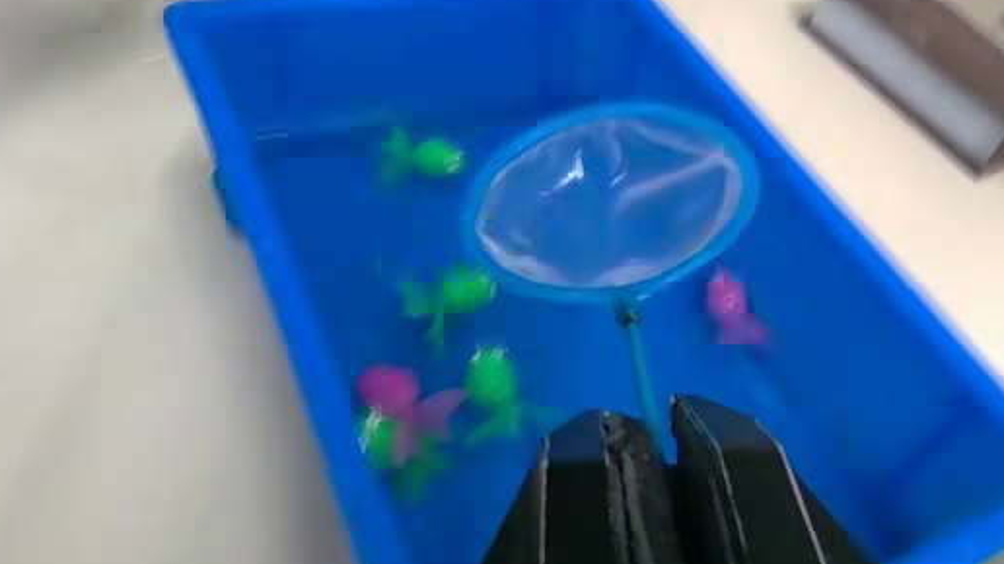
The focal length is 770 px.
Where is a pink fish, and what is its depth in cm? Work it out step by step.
Position in the image: (740, 327)
Edge pixels: (712, 278), (747, 343)
Size in pixels = √((747 - 712)² + (343 - 278)²) = 74 px
True size ≈ 3.2 cm
Depth = focal length × true size / size in pixels = 770 × 3.2 / 74 = 33.3 cm
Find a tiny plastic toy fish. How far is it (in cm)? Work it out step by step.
Position in the image: (493, 389)
Edge pixels: (491, 348), (509, 434)
Size in pixels = √((509 - 491)² + (434 - 348)²) = 88 px
True size ≈ 3.2 cm
Depth = focal length × true size / size in pixels = 770 × 3.2 / 88 = 28.0 cm
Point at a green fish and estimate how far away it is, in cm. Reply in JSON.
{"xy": [436, 160], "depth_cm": 34.4}
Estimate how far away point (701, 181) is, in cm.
19.1
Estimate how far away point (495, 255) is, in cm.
18.8
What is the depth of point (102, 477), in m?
0.258
